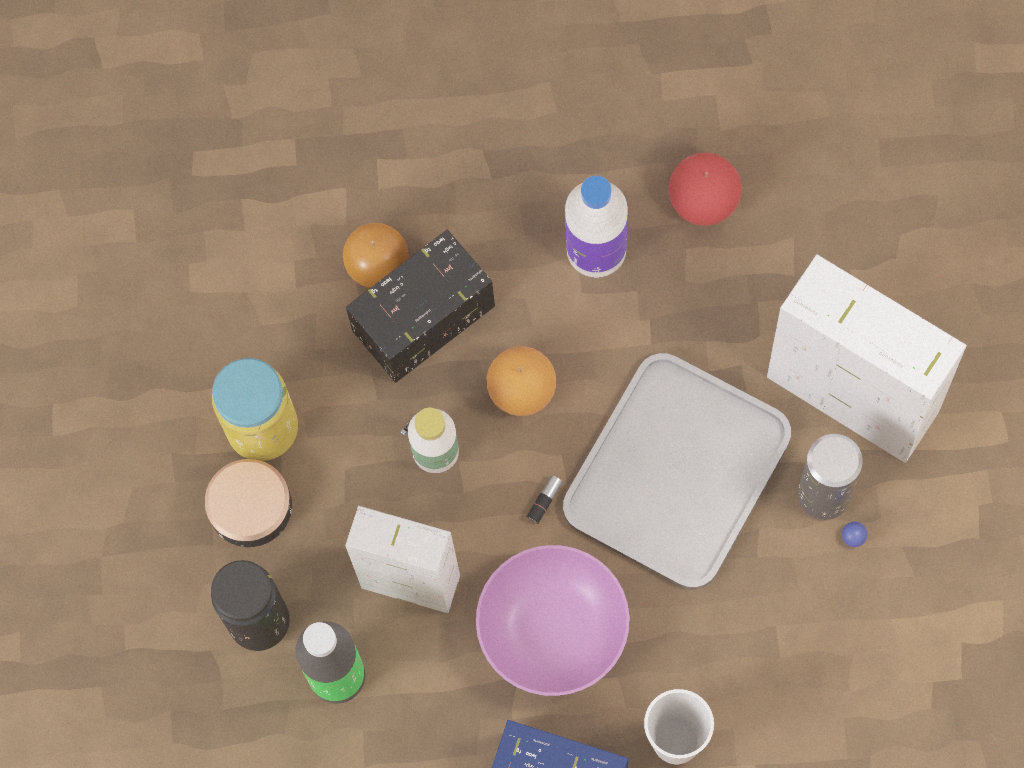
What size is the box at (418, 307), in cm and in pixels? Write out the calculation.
True span ≈ 13.9 cm
Edge pixels: (367, 347), (476, 263)
Span in pixels = sqrt((476 - 367)^2 + (347 - 263)^2) = 138 px
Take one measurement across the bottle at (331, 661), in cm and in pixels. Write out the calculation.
True span ≈ 5.4 cm
Edge pixels: (305, 675), (356, 649)
Span in pixels = sqrt((356 - 305)^2 + (675 - 649)^2) = 57 px
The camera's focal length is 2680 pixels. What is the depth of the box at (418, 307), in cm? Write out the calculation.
Depth = focal length * true span / span in pixels = 2680 * 13.9 / 138 = 269.9 cm
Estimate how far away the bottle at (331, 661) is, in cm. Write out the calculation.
Depth = focal length * true span / span in pixels = 2680 * 5.4 / 57 = 253.9 cm
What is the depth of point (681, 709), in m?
2.592
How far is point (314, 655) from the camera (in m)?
2.490
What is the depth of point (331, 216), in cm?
280.1
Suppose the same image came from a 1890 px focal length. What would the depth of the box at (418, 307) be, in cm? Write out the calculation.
Depth = focal length * true span / span in pixels = 1890 * 13.9 / 138 = 190.4 cm
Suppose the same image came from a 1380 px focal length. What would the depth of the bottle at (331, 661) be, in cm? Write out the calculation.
Depth = focal length * true span / span in pixels = 1380 * 5.4 / 57 = 130.7 cm
